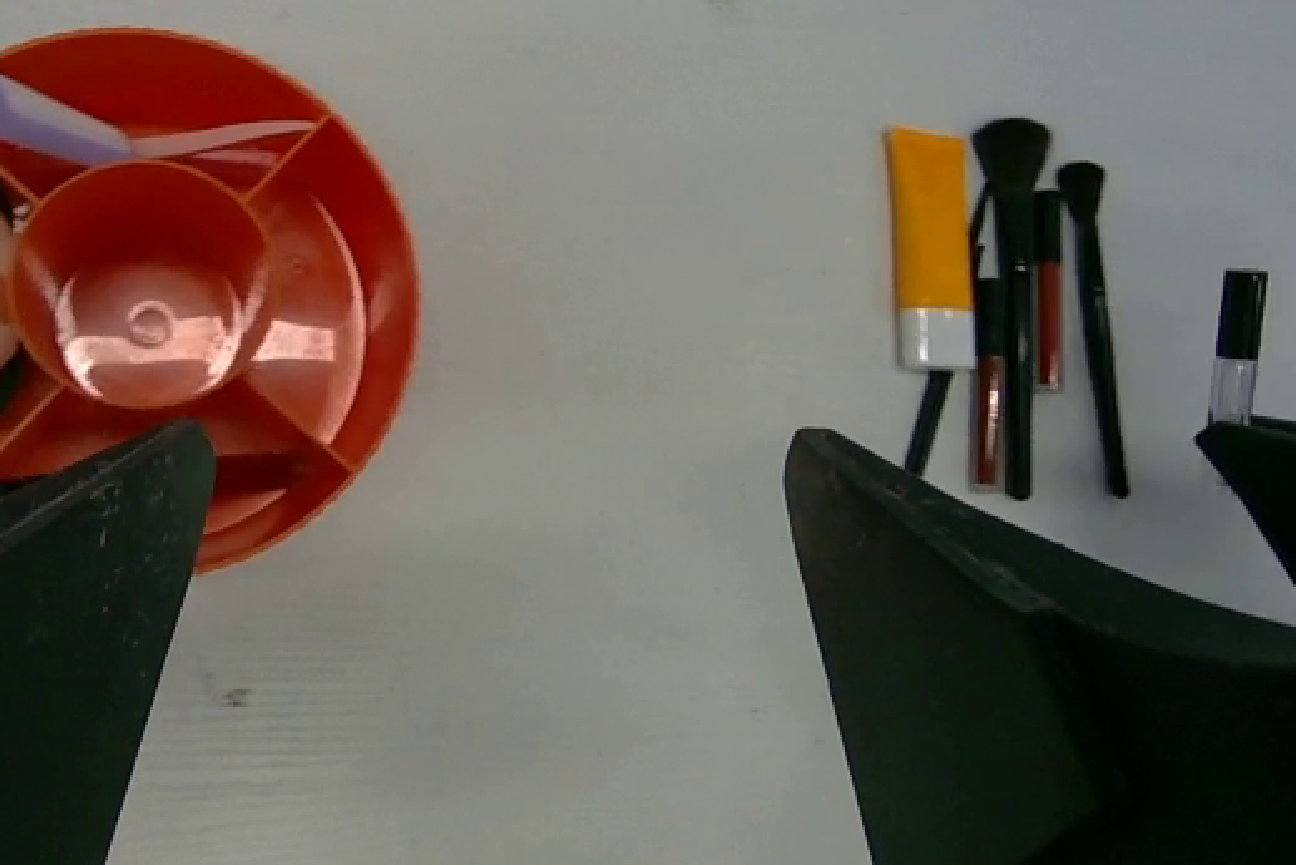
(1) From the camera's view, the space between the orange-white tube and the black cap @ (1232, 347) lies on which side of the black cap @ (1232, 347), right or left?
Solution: Left.
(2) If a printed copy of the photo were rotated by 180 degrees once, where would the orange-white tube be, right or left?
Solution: Left.
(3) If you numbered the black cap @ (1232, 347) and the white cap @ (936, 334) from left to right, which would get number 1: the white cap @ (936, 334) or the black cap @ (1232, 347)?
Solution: The white cap.
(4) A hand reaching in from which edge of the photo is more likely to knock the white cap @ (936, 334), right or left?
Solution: Right.
